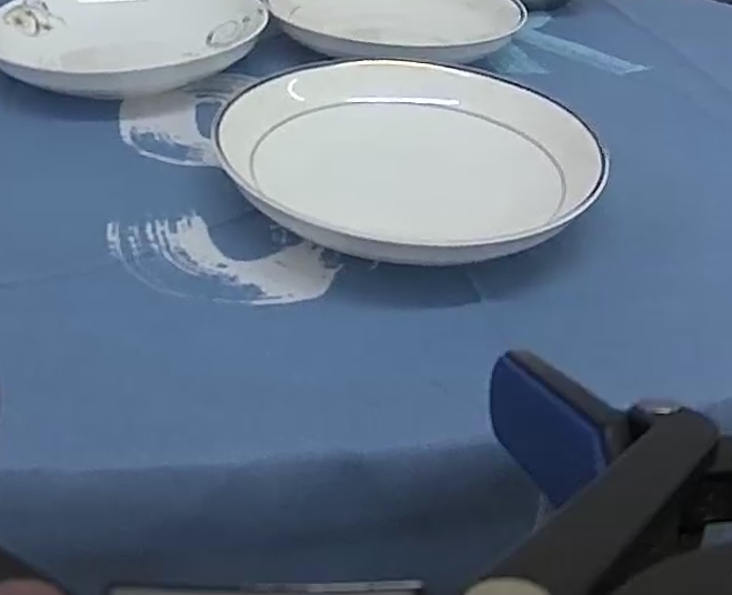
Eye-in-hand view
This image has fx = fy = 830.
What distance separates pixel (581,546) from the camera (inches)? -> 3.0 in.
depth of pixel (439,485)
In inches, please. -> 10.4 in.
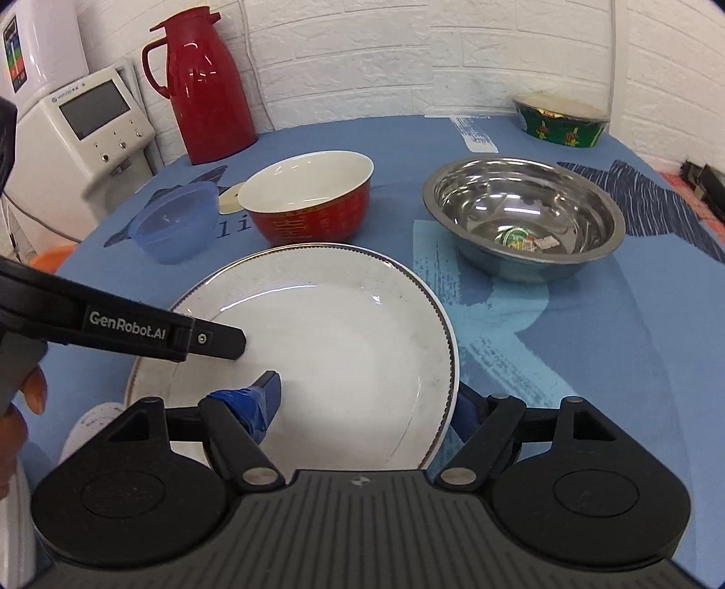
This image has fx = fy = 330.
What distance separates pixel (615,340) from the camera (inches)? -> 6.6 in.
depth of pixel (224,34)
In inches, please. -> 18.1 in.
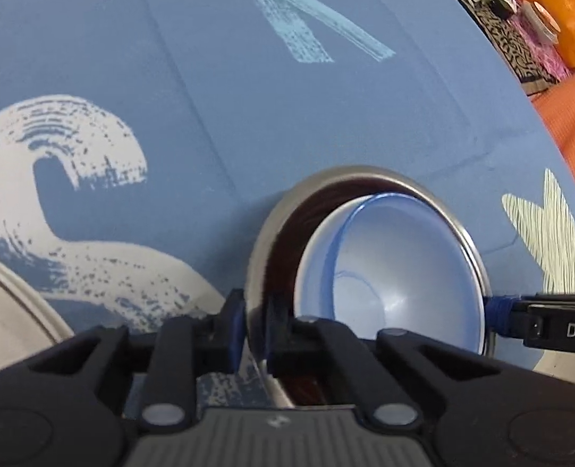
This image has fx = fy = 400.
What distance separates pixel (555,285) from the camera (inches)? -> 12.6 in.
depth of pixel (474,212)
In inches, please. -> 11.8 in.
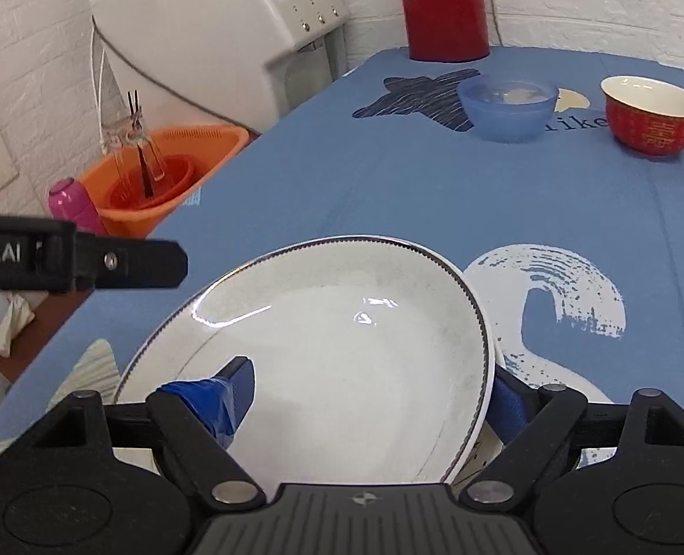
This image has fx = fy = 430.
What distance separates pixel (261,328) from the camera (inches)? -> 7.2 in.
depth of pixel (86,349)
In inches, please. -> 11.1 in.
